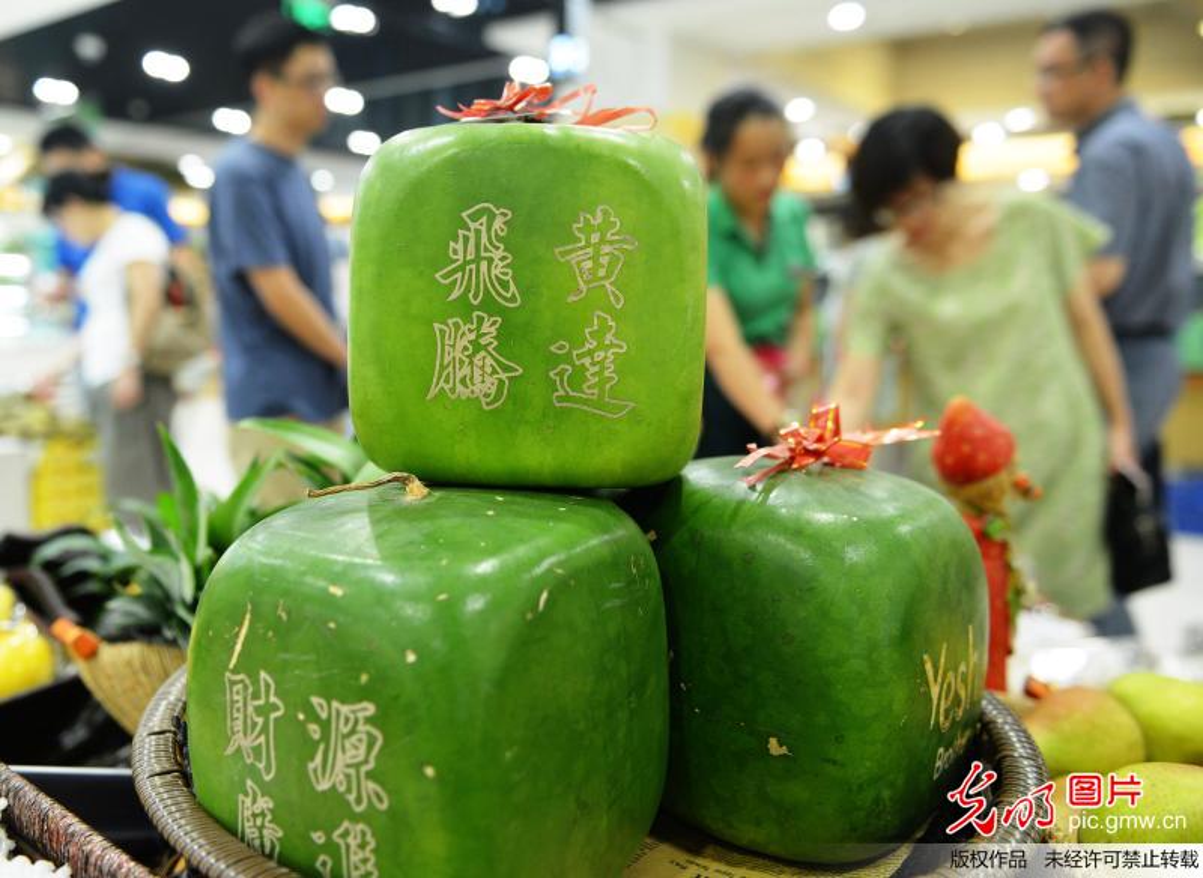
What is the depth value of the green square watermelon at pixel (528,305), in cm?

79.3

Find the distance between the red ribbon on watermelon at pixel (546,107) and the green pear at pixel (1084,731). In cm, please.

52.5

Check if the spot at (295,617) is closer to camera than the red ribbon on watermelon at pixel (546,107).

yes

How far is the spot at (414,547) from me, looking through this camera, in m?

0.713

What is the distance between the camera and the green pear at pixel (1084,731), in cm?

94.3

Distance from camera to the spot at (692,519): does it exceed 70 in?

no

